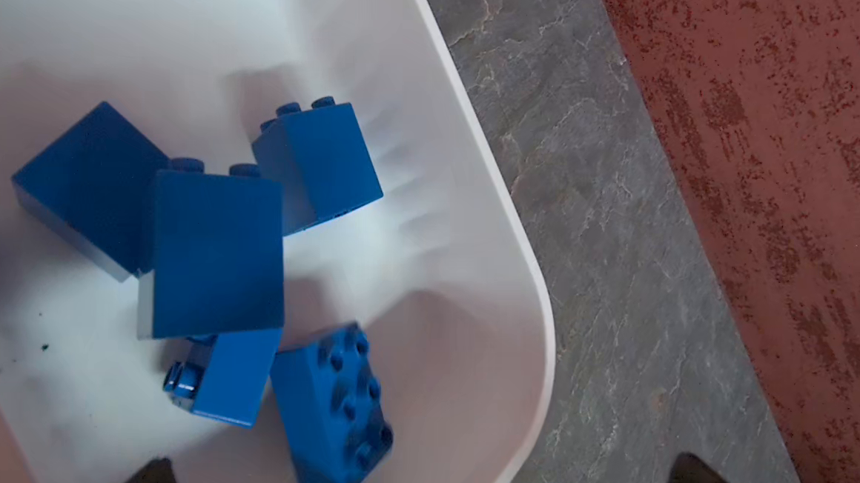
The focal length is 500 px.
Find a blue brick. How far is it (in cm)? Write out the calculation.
Position in the image: (310, 150)
Edges: (293, 102), (335, 217)
Span in pixels = √((335 − 293)² + (217 − 102)²) = 122 px
Actual span ≈ 4.4 cm
Depth = focal length × actual span ÷ span in pixels = 500 × 4.4 ÷ 122 = 18.0 cm
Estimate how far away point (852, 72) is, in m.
0.37
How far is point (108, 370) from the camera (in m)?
0.16
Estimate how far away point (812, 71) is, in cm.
38.7
